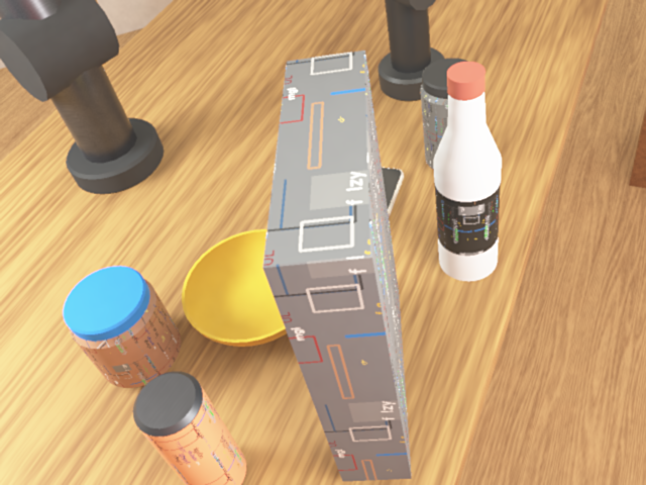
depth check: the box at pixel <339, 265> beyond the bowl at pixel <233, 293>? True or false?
False
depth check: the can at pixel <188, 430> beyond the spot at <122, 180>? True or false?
False
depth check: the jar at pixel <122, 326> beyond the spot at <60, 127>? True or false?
False
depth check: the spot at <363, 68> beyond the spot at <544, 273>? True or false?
False
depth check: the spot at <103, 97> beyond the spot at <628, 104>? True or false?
False
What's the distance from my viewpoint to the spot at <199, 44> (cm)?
109.1
